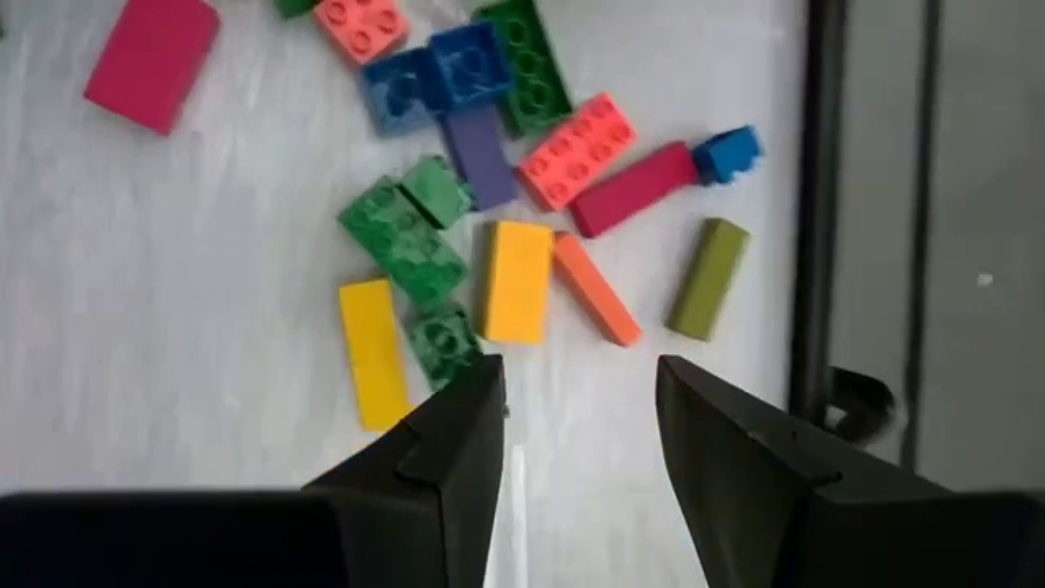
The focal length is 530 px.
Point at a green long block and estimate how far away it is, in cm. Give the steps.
Position in the image: (724, 237)
Edge pixels: (687, 335), (729, 222)
Size in the image = √((729 − 687)² + (335 − 222)²) = 121 px
True size ≈ 7.2 cm
Depth = focal length × true size / size in the image = 530 × 7.2 / 121 = 31.5 cm
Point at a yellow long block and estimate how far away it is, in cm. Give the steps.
Position in the image: (368, 312)
Edge pixels: (350, 359), (398, 352)
Size in the image = √((398 − 350)² + (359 − 352)²) = 49 px
True size ≈ 2.3 cm
Depth = focal length × true size / size in the image = 530 × 2.3 / 49 = 24.9 cm
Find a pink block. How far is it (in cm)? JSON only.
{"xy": [165, 31], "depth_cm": 22.8}
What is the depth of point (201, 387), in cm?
25.4
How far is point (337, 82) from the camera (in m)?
0.26
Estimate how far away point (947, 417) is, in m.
1.56
